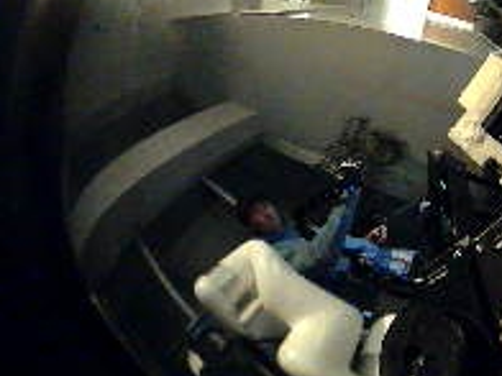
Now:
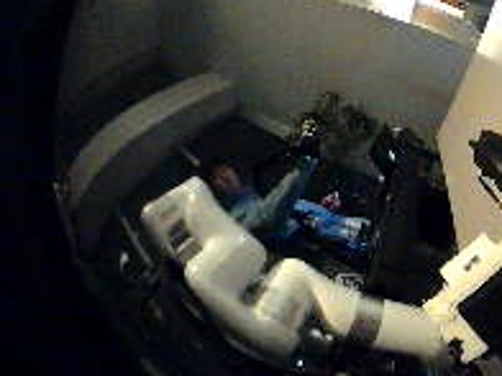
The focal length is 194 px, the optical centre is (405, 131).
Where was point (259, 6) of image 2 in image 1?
[277, 33]
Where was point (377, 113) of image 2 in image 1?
[405, 135]
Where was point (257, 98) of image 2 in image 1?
[279, 126]
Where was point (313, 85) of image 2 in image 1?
[337, 110]
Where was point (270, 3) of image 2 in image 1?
[288, 30]
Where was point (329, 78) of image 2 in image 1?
[352, 102]
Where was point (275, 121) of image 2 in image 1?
[301, 149]
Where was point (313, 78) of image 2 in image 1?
[337, 103]
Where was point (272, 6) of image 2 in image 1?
[291, 33]
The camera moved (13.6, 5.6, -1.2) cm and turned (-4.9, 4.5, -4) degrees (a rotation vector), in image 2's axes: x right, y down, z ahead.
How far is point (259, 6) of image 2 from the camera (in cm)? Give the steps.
Same point in image 1: (277, 33)
Lens distortion: too large to triangulate
Depth ≈ 160.2 cm
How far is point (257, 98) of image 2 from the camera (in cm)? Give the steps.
Same point in image 1: (279, 126)
Lens distortion: too large to triangulate
Depth ≈ 227.2 cm
